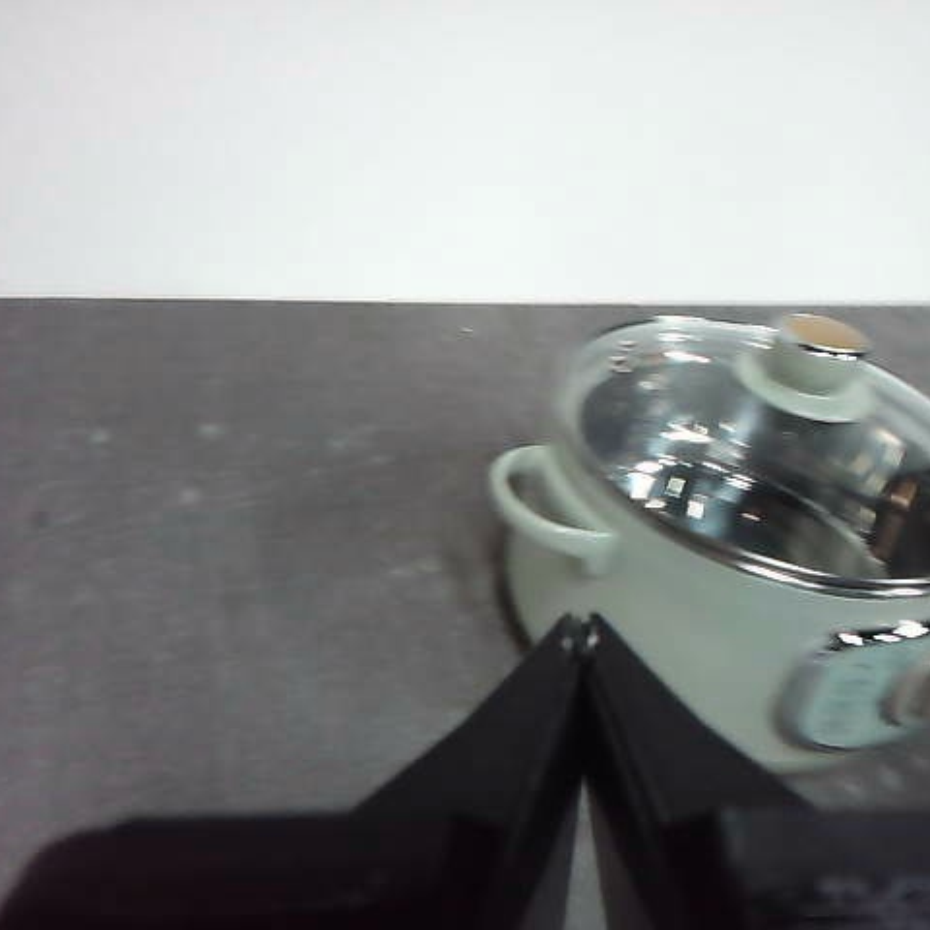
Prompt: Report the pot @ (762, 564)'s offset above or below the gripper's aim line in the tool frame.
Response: 89 millimeters down

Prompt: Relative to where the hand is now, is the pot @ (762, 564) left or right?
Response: right

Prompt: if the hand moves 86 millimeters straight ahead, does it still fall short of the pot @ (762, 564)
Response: Yes

